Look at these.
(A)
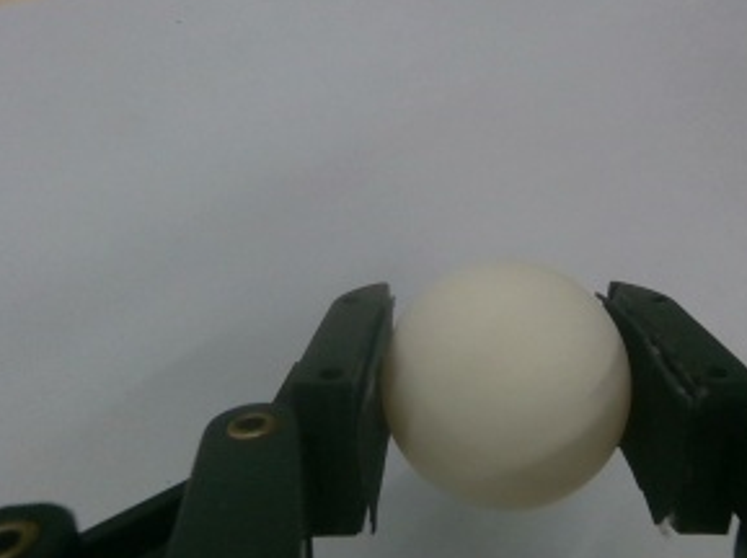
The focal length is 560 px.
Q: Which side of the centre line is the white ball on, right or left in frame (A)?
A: right
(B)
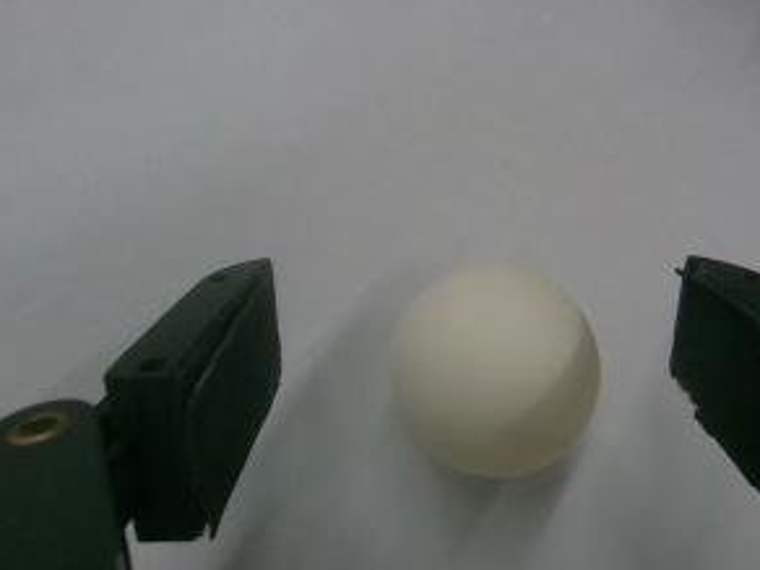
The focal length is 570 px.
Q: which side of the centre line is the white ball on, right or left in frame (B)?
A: right
